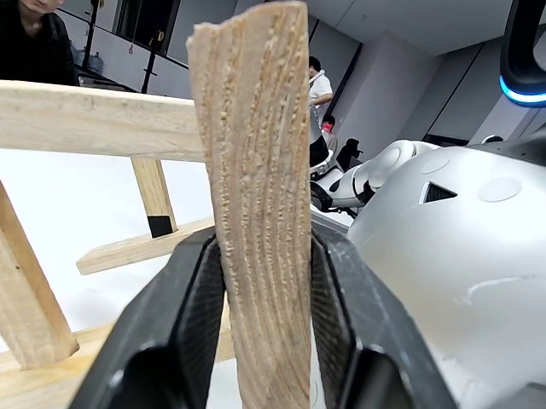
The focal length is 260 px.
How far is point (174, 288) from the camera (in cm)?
6.1
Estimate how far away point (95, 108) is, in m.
0.109
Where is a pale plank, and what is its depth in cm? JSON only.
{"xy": [44, 117], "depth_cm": 10.6}
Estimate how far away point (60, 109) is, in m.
0.105
